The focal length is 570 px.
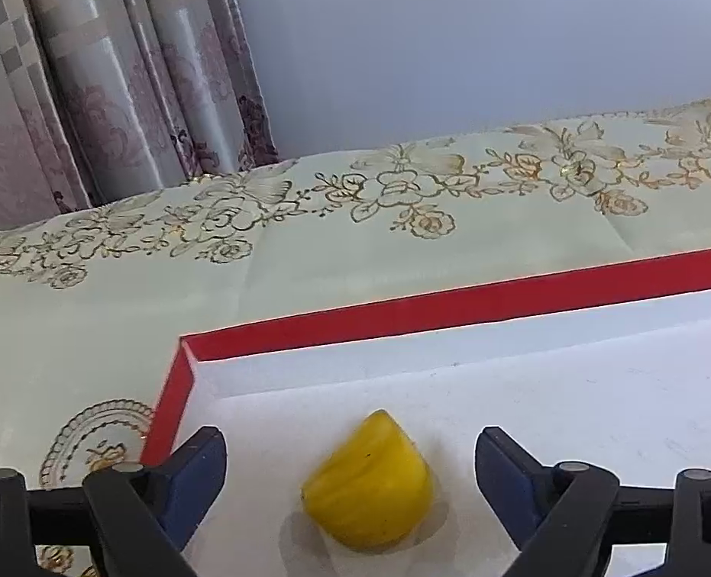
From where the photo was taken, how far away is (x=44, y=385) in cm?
27.3

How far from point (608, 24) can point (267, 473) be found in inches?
35.63

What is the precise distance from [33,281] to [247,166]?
0.66m

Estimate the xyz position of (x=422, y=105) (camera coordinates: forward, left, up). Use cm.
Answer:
(102.3, -12.5, 34.0)

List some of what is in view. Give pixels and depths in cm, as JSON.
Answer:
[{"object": "red-walled tray", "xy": [495, 298], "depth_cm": 22.1}]

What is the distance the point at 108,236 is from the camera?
15.61 inches

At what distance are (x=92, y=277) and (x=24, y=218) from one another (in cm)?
37.6

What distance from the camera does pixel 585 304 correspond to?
219 mm

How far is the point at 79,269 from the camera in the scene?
361 mm

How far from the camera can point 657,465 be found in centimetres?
17.4

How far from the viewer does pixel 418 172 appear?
0.38 metres

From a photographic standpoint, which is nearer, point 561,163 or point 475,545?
point 475,545

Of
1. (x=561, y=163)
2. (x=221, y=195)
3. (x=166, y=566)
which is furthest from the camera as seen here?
(x=221, y=195)

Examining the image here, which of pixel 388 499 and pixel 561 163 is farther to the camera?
pixel 561 163

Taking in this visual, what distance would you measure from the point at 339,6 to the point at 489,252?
838mm

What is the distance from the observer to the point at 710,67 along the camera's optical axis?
2.554ft

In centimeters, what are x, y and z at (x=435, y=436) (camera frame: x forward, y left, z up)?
(20.4, -2.9, -5.4)

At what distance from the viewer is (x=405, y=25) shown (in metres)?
0.94
